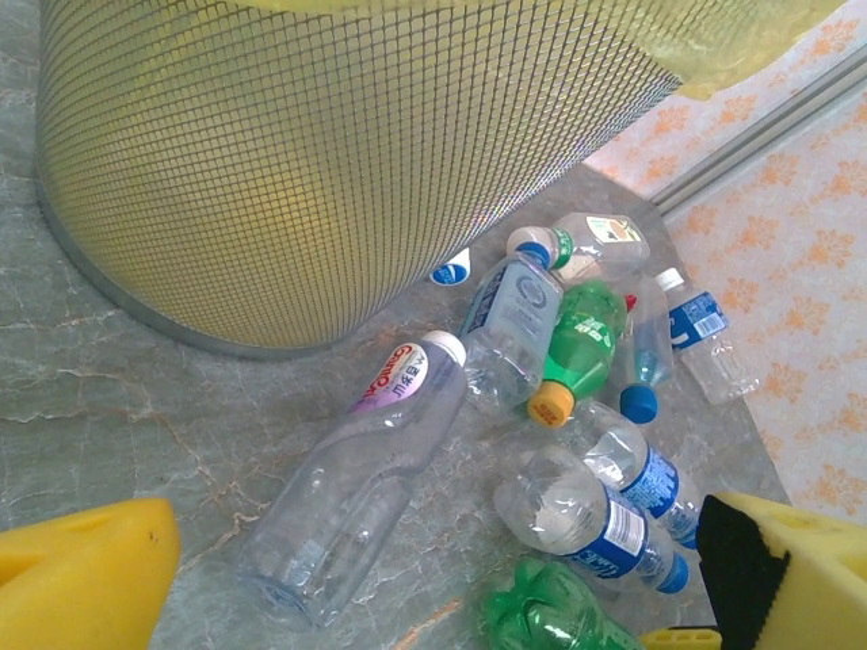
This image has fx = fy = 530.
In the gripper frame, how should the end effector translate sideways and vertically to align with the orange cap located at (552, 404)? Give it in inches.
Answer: 3.3 in right, 5.5 in down
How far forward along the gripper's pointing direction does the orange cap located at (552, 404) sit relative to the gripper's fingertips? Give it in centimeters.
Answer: 24.5 cm
